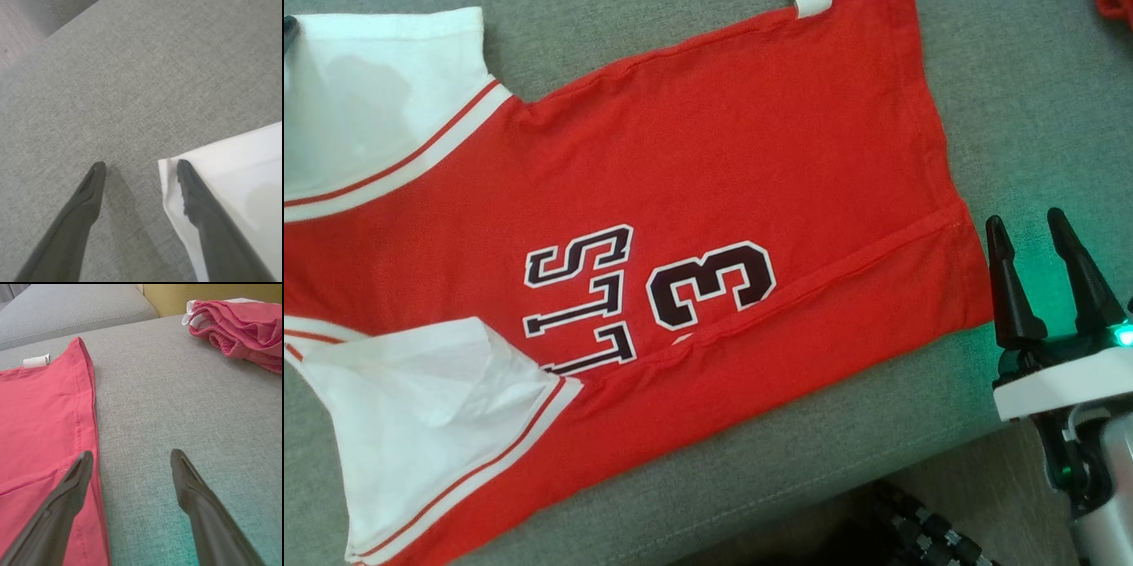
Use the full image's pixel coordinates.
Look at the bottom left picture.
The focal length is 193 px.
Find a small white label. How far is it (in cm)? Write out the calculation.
Pixel: (35, 361)
Opposite edges: (22, 365), (48, 359)
Apparent size = sqrt((48 - 22)^2 + (365 - 359)^2) = 27 px
Physical size ≈ 3.0 cm
Depth = focal length * physical size / apparent size = 193 * 3.0 / 27 = 21.4 cm
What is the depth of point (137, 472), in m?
0.131
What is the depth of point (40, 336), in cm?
49.6
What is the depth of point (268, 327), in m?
0.154
